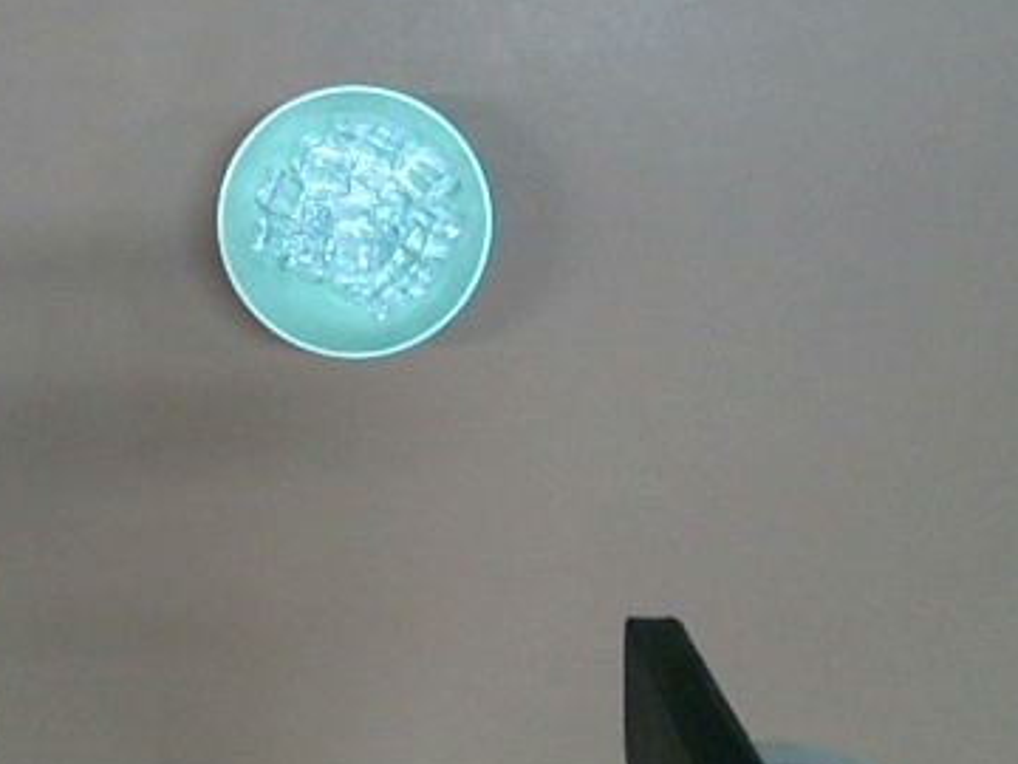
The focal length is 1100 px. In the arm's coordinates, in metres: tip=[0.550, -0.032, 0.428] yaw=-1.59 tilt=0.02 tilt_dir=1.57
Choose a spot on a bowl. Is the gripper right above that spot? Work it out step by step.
Bowl: pixel (301, 309)
Going straight down, the gripper lands at: (364, 265)
Offset right in the image ≈ -0.033 m
Offset up in the image ≈ -0.022 m
Image right, in the arm's axes = (cos(yaw), sin(yaw)) = (cos(-1.59), sin(-1.59)) = (-0.019, -1.000)
Image up, in the arm's axes = (-sin(yaw), cos(yaw)) = (1.000, -0.019)
Move = offset right × image right + offset up × image up = -0.033 × (-0.019, -1.000) + (-0.022) × (1.000, -0.019) = (-0.021, 0.033) m
Goal = tip + move = (0.550, -0.032) + (-0.021, 0.033) = (0.529, 0.001) m
Distance to move = √((-0.021)² + 0.033²) = 0.039 m
Lined up (within 0.02 m)? 0.039 ≥ 0.02, so no
